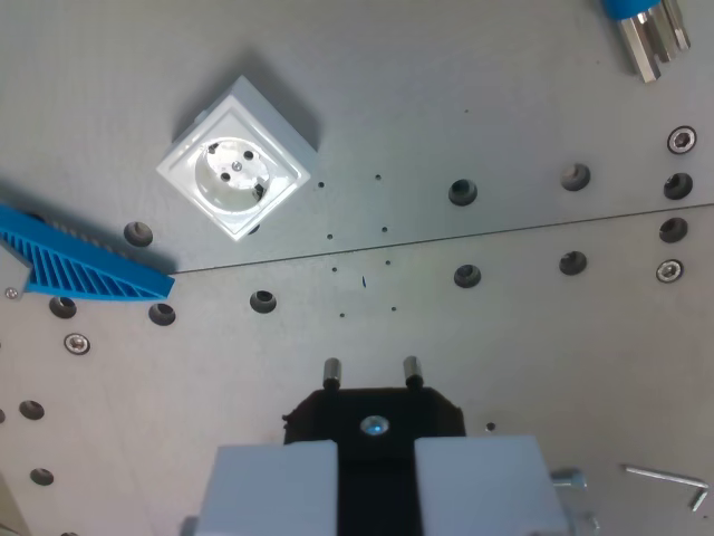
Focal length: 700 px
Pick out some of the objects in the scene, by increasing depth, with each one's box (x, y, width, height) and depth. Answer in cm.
- blue metal connector: [602, 0, 89, 83]; 38.0 cm
- white power socket: [157, 76, 160, 164]; 38.4 cm
- blue metal connector: [0, 204, 174, 98]; 41.6 cm
- silver bolt: [667, 126, 30, 28]; 42.3 cm
- silver bolt: [561, 163, 30, 29]; 43.1 cm
- silver bolt: [656, 259, 28, 25]; 46.4 cm
- silver bolt: [65, 334, 25, 21]; 47.6 cm
- silver bolt: [551, 469, 36, 21]; 54.3 cm

